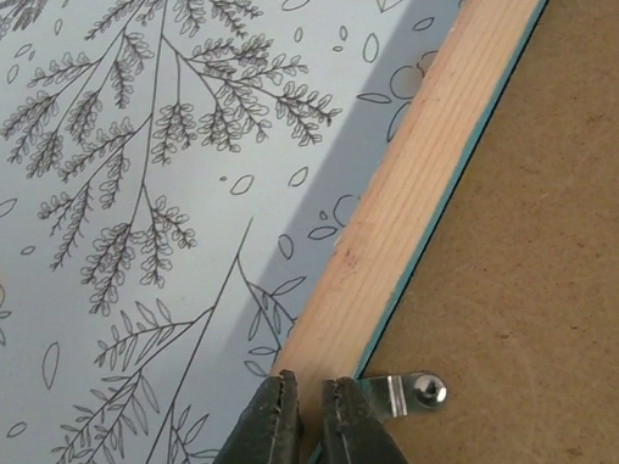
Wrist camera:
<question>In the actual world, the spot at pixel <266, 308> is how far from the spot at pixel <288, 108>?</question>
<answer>Around 5.3 centimetres.</answer>
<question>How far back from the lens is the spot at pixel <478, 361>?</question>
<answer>Around 10.4 centimetres.</answer>
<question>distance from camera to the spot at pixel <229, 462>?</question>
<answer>Around 6.3 centimetres.</answer>
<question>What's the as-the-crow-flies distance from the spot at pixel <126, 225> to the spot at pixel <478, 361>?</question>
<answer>Around 9.5 centimetres.</answer>
